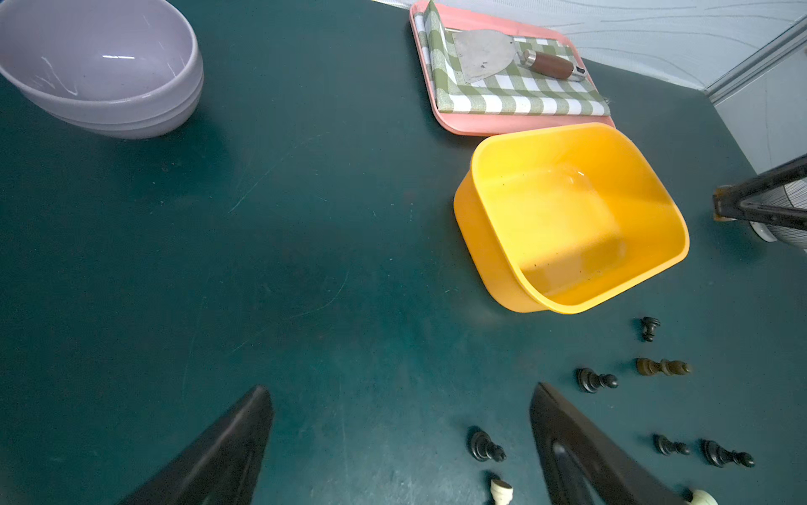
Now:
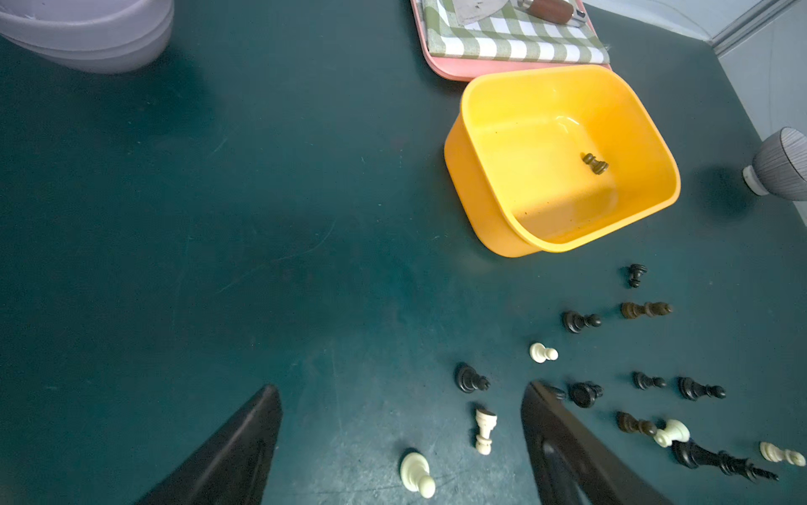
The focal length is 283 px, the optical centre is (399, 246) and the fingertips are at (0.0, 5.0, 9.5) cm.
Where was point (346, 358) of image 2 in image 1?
[356, 422]
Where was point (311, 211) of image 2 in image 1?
[324, 267]
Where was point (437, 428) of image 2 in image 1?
[450, 501]
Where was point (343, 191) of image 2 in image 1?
[355, 246]
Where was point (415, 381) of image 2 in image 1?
[427, 448]
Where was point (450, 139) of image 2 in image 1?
[460, 194]
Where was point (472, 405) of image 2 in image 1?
[486, 475]
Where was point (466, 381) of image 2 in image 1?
[480, 449]
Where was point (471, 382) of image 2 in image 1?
[485, 450]
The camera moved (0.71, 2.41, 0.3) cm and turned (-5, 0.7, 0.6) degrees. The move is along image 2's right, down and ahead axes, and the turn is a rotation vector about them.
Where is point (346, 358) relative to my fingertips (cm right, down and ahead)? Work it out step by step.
Match in image 1: (356, 422)
Lens distortion: small, but non-square pixels can throw off triangulation
Depth by eye ≈ 21.5 cm
Right of the camera ≈ -4.1 cm
Down from the camera ≈ 8.0 cm
From the fingertips = (right, down, depth) − fingertips = (-4.1, 8.0, 21.5) − (0.0, 5.0, 9.5) = (-4.1, 3.0, 12.0) cm
Is that point where the fingertips would close? no
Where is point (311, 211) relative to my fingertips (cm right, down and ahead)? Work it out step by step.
Match in image 1: (324, 267)
Lens distortion: small, but non-square pixels can throw off triangulation
Depth by eye ≈ 24.0 cm
Right of the camera ≈ -7.5 cm
Down from the camera ≈ -2.8 cm
From the fingertips = (right, down, depth) − fingertips = (-7.5, -2.8, 24.0) − (0.0, 5.0, 9.5) = (-7.5, -7.8, 14.5) cm
Is that point where the fingertips would close? no
